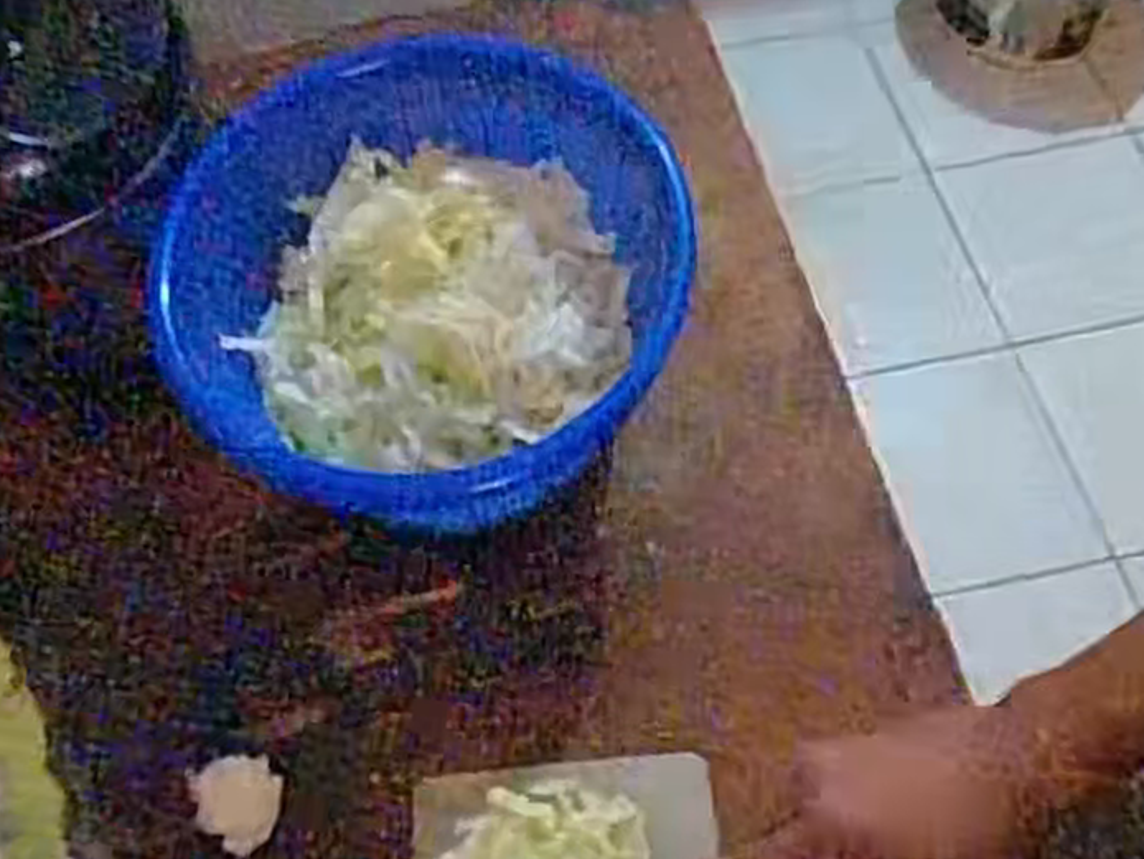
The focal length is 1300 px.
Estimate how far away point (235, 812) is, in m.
0.66
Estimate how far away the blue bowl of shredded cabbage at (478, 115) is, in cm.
70.9
